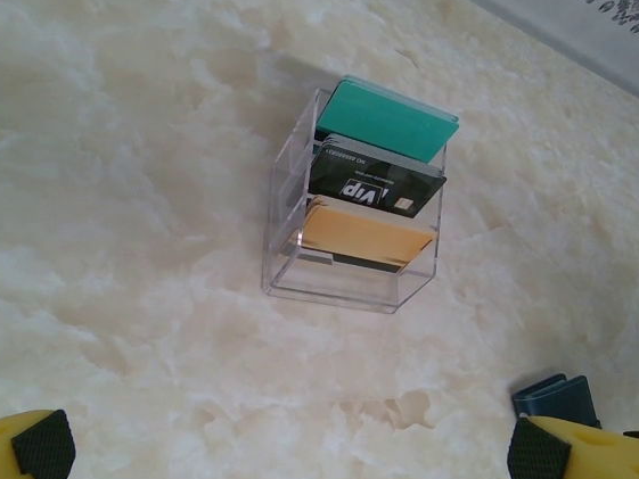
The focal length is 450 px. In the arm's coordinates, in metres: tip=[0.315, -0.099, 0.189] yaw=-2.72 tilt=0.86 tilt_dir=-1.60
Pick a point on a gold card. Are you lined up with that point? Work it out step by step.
Gold card: at (363, 234)
Spot straight below the gripper: (144, 417)
Gap right in the image ≈ 0.114 m
Gap up in the image ≈ 0.111 m
Image right, in the arm's axes = (cos(yaw), sin(yaw)) = (cos(-2.72), sin(-2.72)) = (-0.912, -0.409)
Image up, in the arm's axes = (-sin(yaw), cos(yaw)) = (0.409, -0.912)
Move = gap right × image right + gap up × image up = 0.114 × (-0.912, -0.409) + 0.111 × (0.409, -0.912) = (-0.059, -0.148) m
New position = tip + move = (0.315, -0.099) + (-0.059, -0.148) = (0.256, -0.247) m
Length of the move = √((-0.059)² + (-0.148)²) = 0.159 m
Lined up (within 0.02 m)? 0.159 ≥ 0.02, so no
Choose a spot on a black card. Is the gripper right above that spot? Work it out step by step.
Black card: at (375, 189)
Spot straight below the gripper: (144, 417)
Gap right in the image ≈ 0.122 m
Gap up in the image ≈ 0.142 m
Image right, in the arm's axes = (cos(yaw), sin(yaw)) = (cos(-2.72), sin(-2.72)) = (-0.912, -0.409)
Image up, in the arm's axes = (-sin(yaw), cos(yaw)) = (0.409, -0.912)
Move = gap right × image right + gap up × image up = 0.122 × (-0.912, -0.409) + 0.142 × (0.409, -0.912) = (-0.053, -0.179) m
New position = tip + move = (0.315, -0.099) + (-0.053, -0.179) = (0.262, -0.278) m
Length of the move = √((-0.053)² + (-0.179)²) = 0.187 m
Lined up (within 0.02 m)? 0.187 ≥ 0.02, so no
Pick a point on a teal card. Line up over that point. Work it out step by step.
Teal card: at (386, 120)
Spot straight below the gripper: (144, 417)
Gap right in the image ≈ 0.118 m
Gap up in the image ≈ 0.180 m
Image right, in the arm's axes = (cos(yaw), sin(yaw)) = (cos(-2.72), sin(-2.72)) = (-0.912, -0.409)
Image up, in the arm's axes = (-sin(yaw), cos(yaw)) = (0.409, -0.912)
Move = gap right × image right + gap up × image up = 0.118 × (-0.912, -0.409) + 0.180 × (0.409, -0.912) = (-0.034, -0.212) m
New position = tip + move = (0.315, -0.099) + (-0.034, -0.212) = (0.281, -0.311) m
Length of the move = √((-0.034)² + (-0.212)²) = 0.215 m
Lined up already (within 0.02 m)? 0.215 ≥ 0.02, so no
